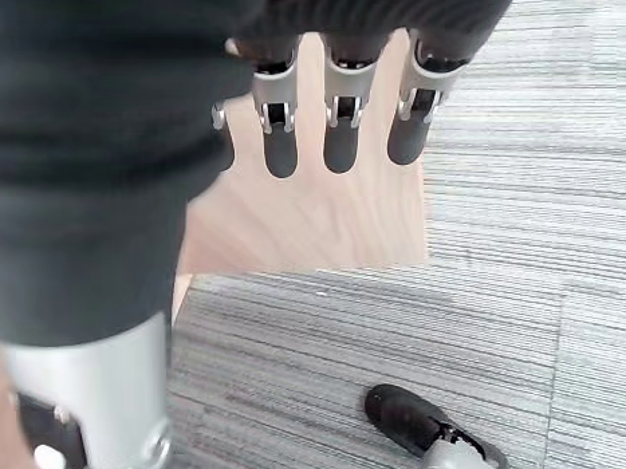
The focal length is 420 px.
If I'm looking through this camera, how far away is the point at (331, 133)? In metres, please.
0.22 metres
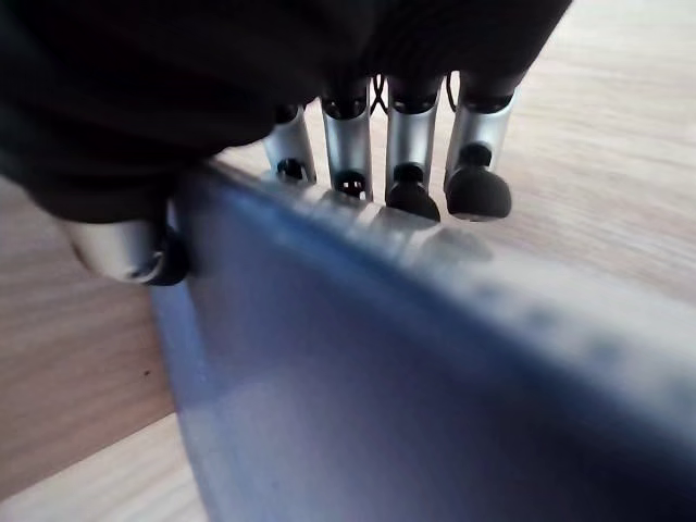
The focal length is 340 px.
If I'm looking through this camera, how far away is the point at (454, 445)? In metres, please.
0.05 metres
